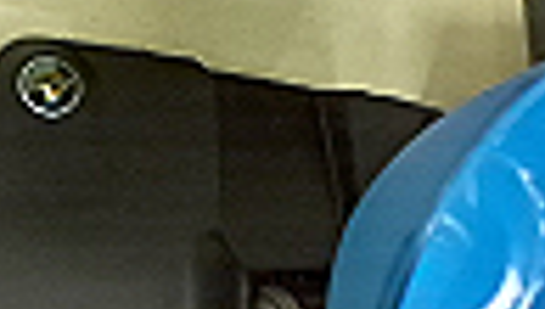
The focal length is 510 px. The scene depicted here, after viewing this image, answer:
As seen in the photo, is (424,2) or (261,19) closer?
(261,19)

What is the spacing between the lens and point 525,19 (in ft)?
4.762

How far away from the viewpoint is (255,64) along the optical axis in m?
0.960

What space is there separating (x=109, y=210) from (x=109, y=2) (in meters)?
0.479

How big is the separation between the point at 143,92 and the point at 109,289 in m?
0.195

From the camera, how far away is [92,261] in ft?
1.468

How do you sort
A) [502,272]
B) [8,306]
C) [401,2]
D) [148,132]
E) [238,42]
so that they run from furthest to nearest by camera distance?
1. [401,2]
2. [238,42]
3. [148,132]
4. [8,306]
5. [502,272]

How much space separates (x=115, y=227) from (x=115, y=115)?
0.111m

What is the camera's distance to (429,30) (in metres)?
1.237

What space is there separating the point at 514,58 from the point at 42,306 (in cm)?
135.0

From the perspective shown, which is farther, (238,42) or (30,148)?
(238,42)

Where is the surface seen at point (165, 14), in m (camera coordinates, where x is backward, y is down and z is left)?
(-0.873, -0.243, 0.185)

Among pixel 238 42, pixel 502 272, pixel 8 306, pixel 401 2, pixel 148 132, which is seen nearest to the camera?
pixel 502 272

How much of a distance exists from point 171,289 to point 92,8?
0.530 m

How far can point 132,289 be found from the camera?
1.488 ft

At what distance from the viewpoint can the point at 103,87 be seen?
494 millimetres

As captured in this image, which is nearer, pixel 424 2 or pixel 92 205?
pixel 92 205

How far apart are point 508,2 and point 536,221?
4.598ft

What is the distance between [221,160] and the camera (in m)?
0.573

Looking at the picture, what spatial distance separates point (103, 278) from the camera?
44.6cm

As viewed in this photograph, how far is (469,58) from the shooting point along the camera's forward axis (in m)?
1.304

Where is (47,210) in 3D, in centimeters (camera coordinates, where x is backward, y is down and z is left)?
(-44.4, 5.0, 20.0)

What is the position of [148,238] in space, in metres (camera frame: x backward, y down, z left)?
(-0.474, 0.079, 0.117)
